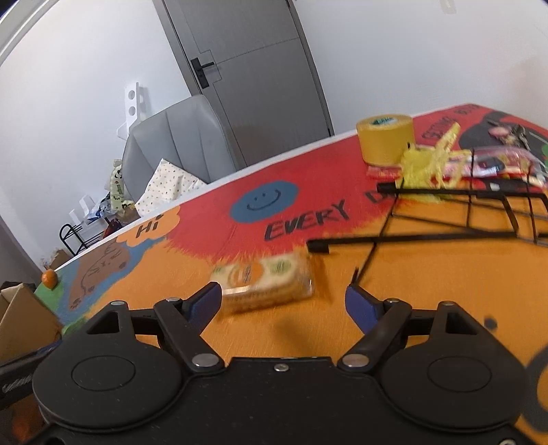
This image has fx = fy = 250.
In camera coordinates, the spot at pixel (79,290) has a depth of 32 cm.
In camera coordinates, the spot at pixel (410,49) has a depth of 61 cm.
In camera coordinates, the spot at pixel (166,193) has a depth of 88 cm.
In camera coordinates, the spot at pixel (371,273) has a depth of 19 cm.
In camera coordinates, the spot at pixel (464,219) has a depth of 19 cm.
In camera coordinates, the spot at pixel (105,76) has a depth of 128 cm.
